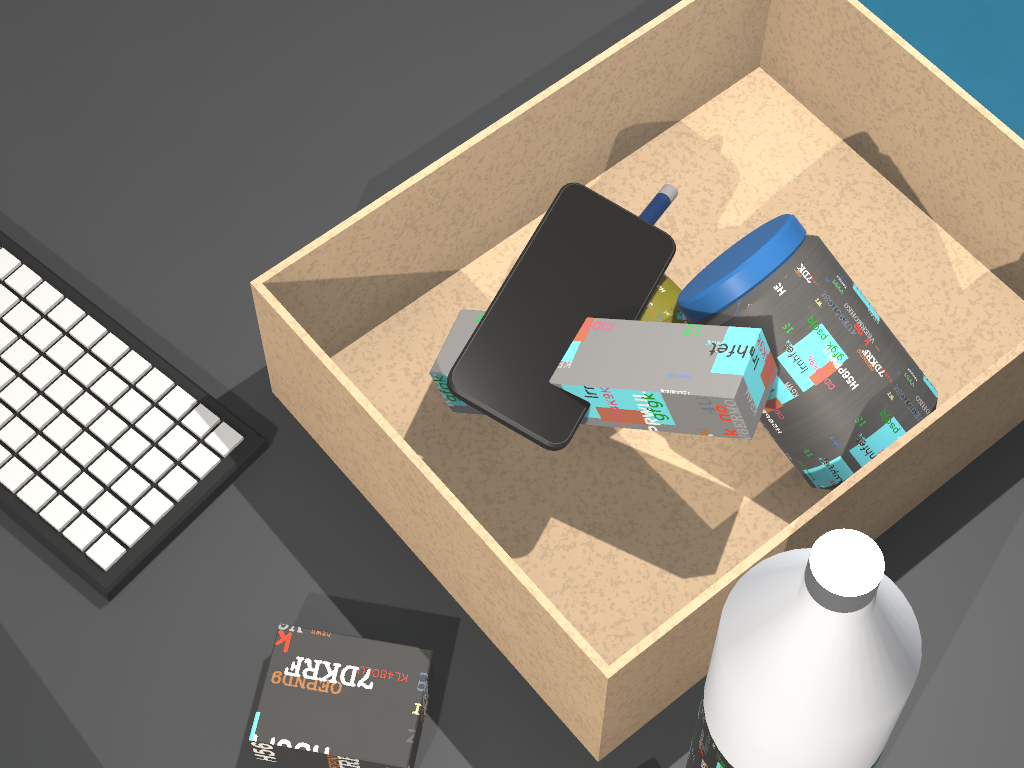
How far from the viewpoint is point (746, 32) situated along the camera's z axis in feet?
4.157

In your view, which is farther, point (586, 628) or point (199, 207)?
point (199, 207)

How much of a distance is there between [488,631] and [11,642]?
0.876 feet

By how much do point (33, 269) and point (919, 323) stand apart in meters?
0.544

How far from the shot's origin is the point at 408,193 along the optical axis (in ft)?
3.693

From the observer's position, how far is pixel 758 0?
124.7 centimetres

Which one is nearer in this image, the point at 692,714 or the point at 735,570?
the point at 735,570

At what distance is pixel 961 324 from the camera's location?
3.983ft

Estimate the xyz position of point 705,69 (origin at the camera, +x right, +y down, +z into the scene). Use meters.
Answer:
(0.123, -0.200, 1.265)

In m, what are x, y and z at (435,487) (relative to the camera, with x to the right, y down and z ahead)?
(-0.040, 0.053, 1.025)

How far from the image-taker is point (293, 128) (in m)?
1.292

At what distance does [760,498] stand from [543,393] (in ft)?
0.523

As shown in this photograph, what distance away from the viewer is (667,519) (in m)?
1.147

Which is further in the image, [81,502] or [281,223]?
[281,223]

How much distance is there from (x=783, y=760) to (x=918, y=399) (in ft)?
0.955

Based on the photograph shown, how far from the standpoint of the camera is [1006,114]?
7.231ft

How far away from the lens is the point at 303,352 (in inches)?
42.62
